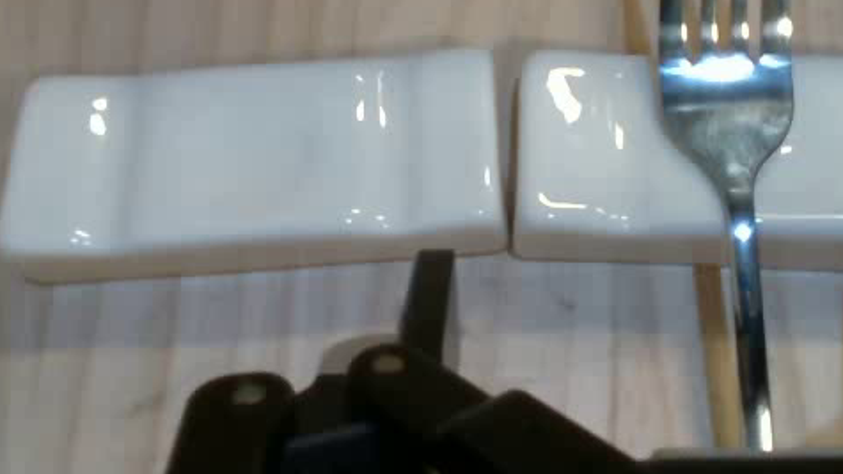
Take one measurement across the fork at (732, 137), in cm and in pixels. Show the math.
Actual size ≈ 2.3 cm
Edge pixels: (669, 137), (785, 137)
Size in the image = 785 − 669 = 116 px
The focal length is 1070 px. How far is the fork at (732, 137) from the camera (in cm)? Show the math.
Depth = focal length × actual size ÷ size in the image = 1070 × 2.3 ÷ 116 = 21.2 cm
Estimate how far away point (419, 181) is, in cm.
22.1
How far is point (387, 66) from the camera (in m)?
0.23
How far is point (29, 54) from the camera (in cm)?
25.6
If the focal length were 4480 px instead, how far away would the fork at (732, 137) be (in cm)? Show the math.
Depth = focal length × actual size ÷ size in the image = 4480 × 2.3 ÷ 116 = 88.8 cm
